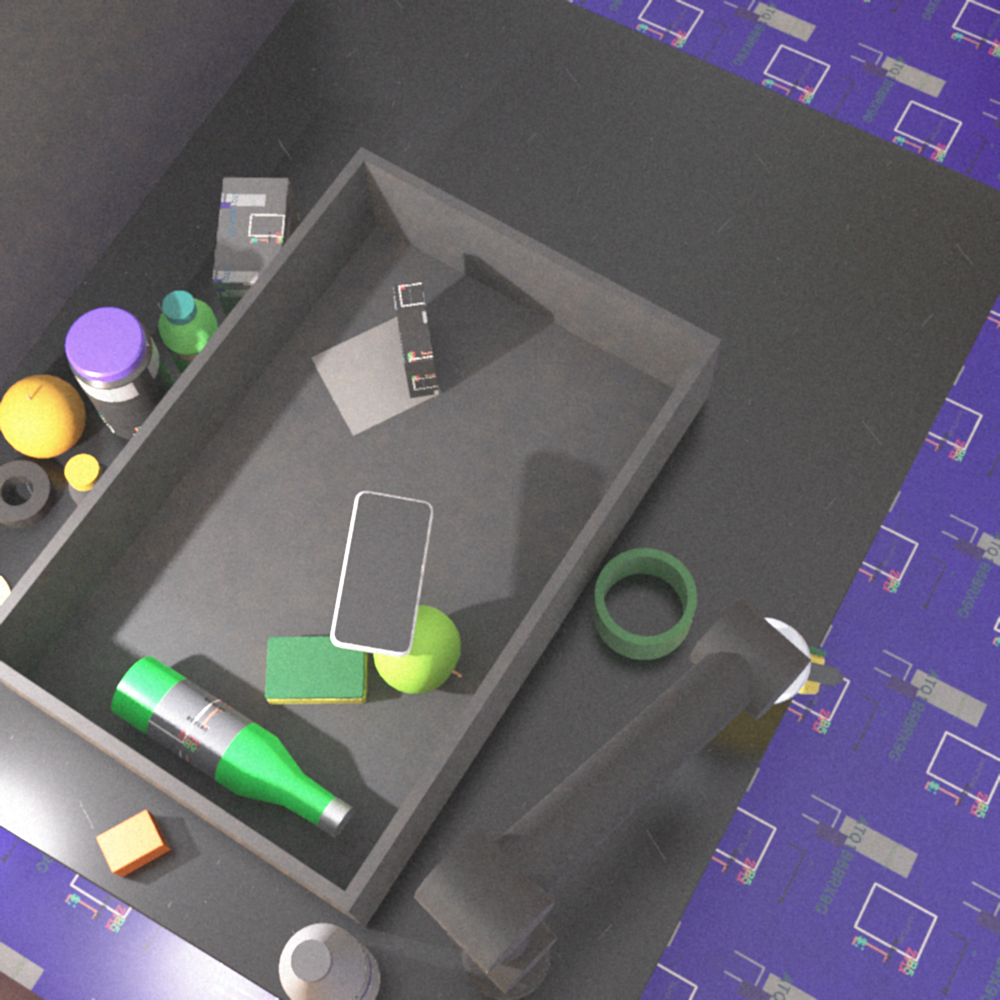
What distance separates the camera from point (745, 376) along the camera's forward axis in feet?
4.894

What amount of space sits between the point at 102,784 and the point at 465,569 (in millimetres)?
383

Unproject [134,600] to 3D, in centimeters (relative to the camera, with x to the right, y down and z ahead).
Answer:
(-34.5, 9.5, 141.8)

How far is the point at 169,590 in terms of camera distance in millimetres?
1420

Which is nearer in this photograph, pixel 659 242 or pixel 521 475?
pixel 521 475

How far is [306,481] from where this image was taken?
4.784 feet

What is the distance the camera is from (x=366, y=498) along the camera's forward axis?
1.347 meters

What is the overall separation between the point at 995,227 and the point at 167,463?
0.869m

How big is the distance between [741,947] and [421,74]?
47.77 inches

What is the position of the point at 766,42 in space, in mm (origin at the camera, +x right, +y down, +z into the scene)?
(459, -787, 2587)

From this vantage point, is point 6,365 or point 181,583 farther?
point 6,365

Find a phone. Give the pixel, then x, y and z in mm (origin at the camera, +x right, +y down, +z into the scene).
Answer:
[382,574], at (-103, 66, 1323)

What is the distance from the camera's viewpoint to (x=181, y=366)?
146.8cm

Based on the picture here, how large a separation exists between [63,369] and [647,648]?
2.135 ft

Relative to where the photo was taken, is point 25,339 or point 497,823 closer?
point 497,823

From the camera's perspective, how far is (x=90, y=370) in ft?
4.438

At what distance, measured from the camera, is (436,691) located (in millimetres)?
1378

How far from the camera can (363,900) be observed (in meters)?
1.228
